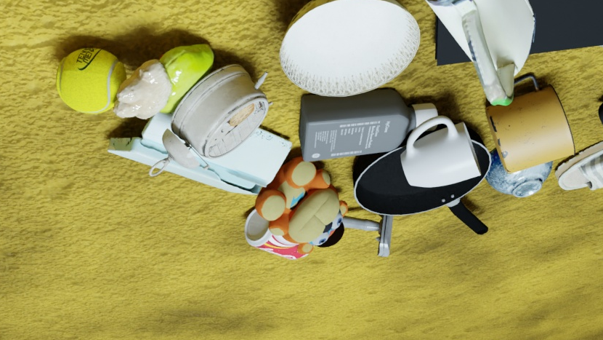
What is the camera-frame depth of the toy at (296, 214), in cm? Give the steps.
Edges: (322, 169), (280, 256)
Actual size across the view ≈ 13.6 cm
Size in the image = √((322 − 280)² + (256 − 169)²) = 97 px
Focal length ≈ 670 px
Distance = focal length × actual size ÷ size in the image = 670 × 13.6 ÷ 97 = 93.9 cm
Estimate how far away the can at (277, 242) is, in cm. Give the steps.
Edges: (246, 219), (305, 256)
Actual size across the view ≈ 10.7 cm
Size in the image = √((305 − 246)² + (256 − 219)²) = 70 px
Distance = focal length × actual size ÷ size in the image = 670 × 10.7 ÷ 70 = 102.4 cm
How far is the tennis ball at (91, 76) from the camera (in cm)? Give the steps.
Edges: (56, 79), (126, 78)
Actual size across the view ≈ 7.0 cm
Size in the image = √((126 − 56)² + (79 − 78)²) = 70 px
Distance = focal length × actual size ÷ size in the image = 670 × 7.0 ÷ 70 = 67.0 cm
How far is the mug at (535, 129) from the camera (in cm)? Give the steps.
Edges: (517, 79), (541, 164)
Actual size across the view ≈ 11.9 cm
Size in the image = √((541 − 517)² + (164 − 79)²) = 88 px
Distance = focal length × actual size ÷ size in the image = 670 × 11.9 ÷ 88 = 90.6 cm
